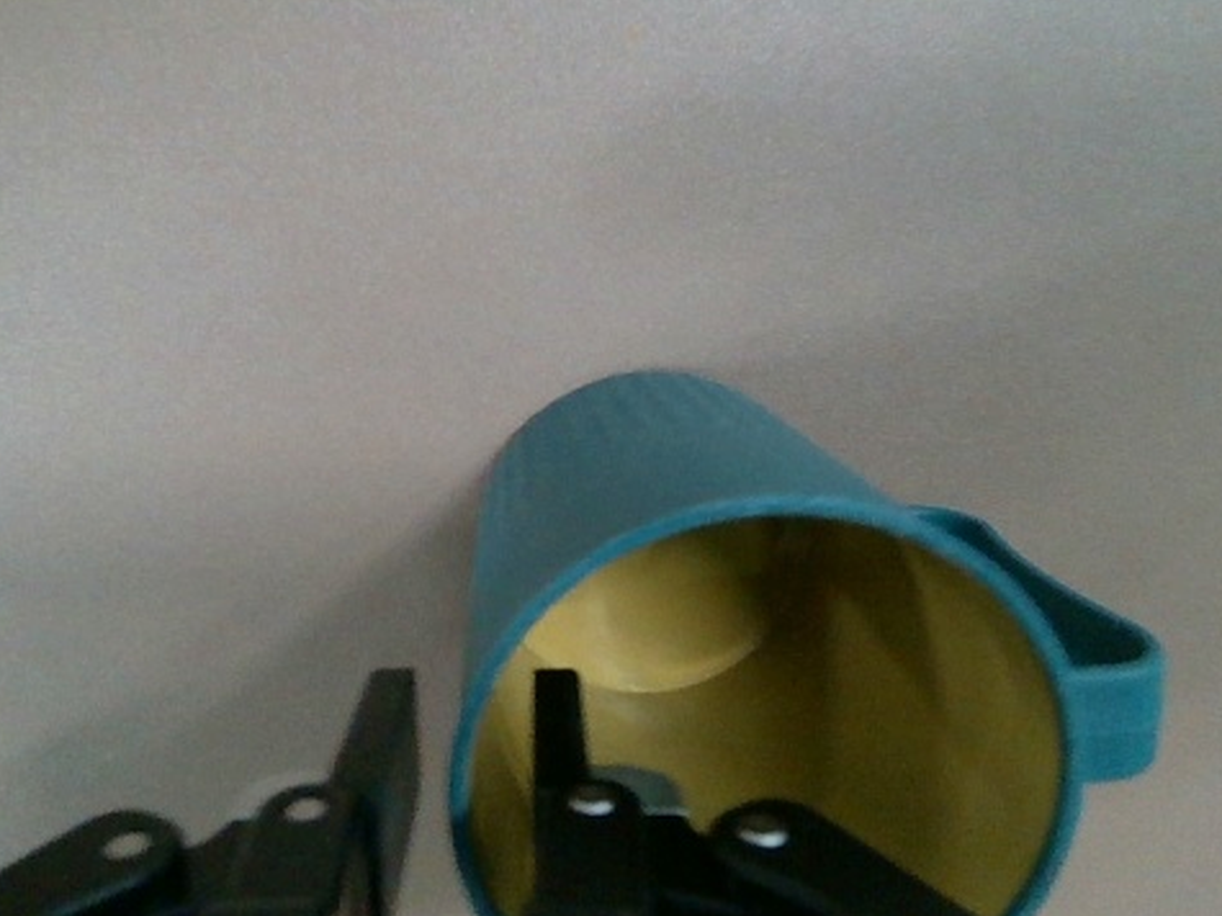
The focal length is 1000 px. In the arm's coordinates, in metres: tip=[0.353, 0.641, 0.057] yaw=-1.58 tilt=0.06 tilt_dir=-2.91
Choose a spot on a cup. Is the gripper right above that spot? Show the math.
Cup: at (665, 485)
Going straight down, the gripper lands at: (476, 719)
Error right in the picture ≈ 0.028 m
Error up in the picture ≈ 0.044 m
Picture right, in the arm's axes = (cos(yaw), sin(yaw)) = (cos(-1.58), sin(-1.58)) = (-0.009, -1.000)
Picture up, in the arm's axes = (-sin(yaw), cos(yaw)) = (1.000, -0.009)
Move = error right × picture right + error up × picture up = 0.028 × (-0.009, -1.000) + 0.044 × (1.000, -0.009) = (0.044, -0.028) m
New position = tip + move = (0.353, 0.641) + (0.044, -0.028) = (0.397, 0.613) m
Distance to move = √(0.044² + (-0.028)²) = 0.052 m
Lined up (within 0.02 m)? 0.052 ≥ 0.02, so no
